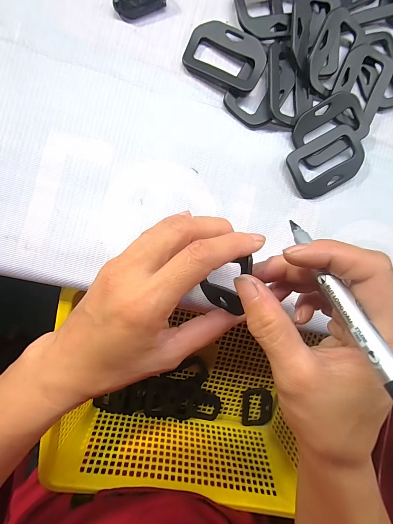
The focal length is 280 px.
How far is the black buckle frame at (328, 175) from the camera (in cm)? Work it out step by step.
Edges: (293, 181), (361, 142)
Real size ≈ 6.4 cm
Apparent size = √((361 - 293)² + (181 - 142)²) = 78 px
Depth = focal length × real size / apparent size = 280 × 6.4 / 78 = 23.0 cm
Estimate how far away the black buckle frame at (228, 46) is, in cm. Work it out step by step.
Edges: (189, 39), (262, 73)
Real size ≈ 6.2 cm
Apparent size = √((262 - 189)² + (73 - 39)²) = 81 px
Depth = focal length × real size / apparent size = 280 × 6.2 / 81 = 21.4 cm
